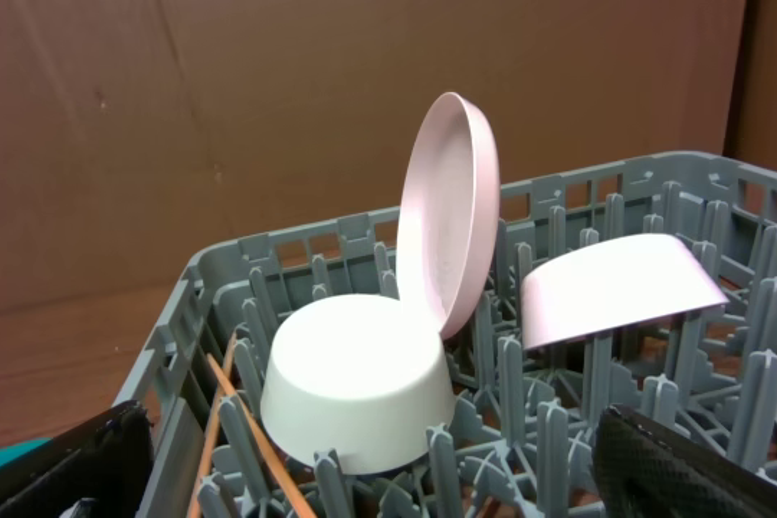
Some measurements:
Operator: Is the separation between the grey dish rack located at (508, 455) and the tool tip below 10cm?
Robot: No
